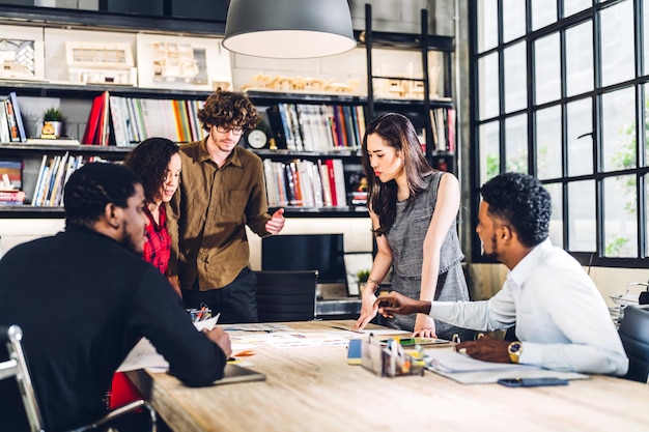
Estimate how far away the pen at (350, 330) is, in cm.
282.9
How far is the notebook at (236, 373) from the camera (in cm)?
182.5
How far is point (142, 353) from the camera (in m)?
2.043
